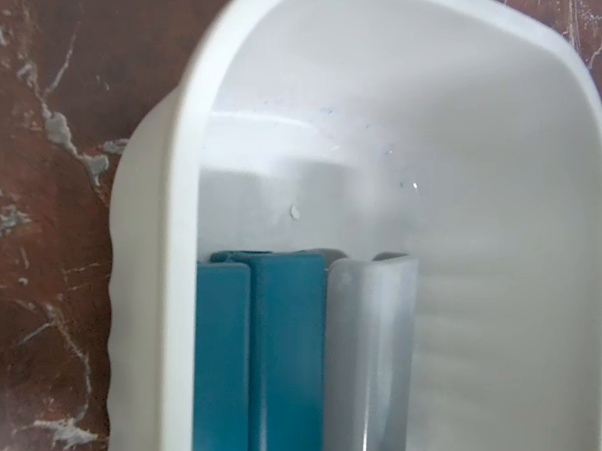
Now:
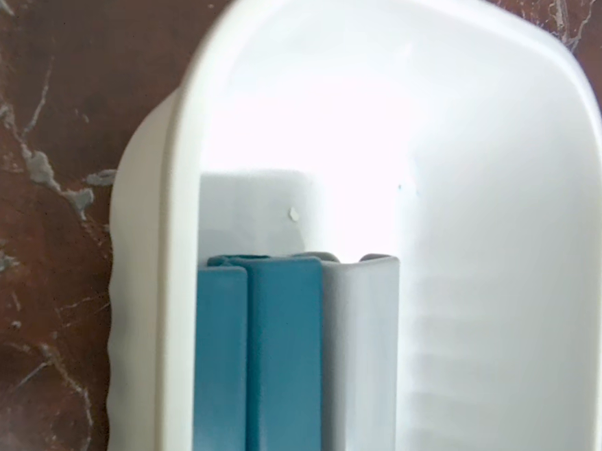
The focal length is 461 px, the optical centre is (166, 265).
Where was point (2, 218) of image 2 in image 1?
[17, 173]
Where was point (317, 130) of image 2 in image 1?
[331, 125]
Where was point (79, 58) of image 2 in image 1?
[105, 27]
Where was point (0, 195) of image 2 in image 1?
[17, 151]
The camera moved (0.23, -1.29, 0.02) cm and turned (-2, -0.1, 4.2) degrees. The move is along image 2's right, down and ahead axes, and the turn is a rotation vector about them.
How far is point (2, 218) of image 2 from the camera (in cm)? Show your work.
Match in image 1: (17, 173)
Lens distortion: small
With the camera's turn undone = (17, 173) rotated by (2, 0.1, -4.2) degrees = (10, 167)
Parallax in y = 167 − 218 = -51 px
Pixels from centre = 167 − 265 = -98 px
Depth = (focal length × move down − pixels from centre × move ahead) ÷ parallax = (461 × (-1.29) − (-98) × 0.02) ÷ (-51) = (-594.69 − (-1.96)) ÷ (-51) = -592.73 ÷ (-51) = 11.6 cm
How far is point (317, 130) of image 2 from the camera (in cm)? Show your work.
Match in image 1: (331, 125)
Lens distortion: small, but non-square pixels can throw off triangulation
Depth by eye ≈ 17.1 cm
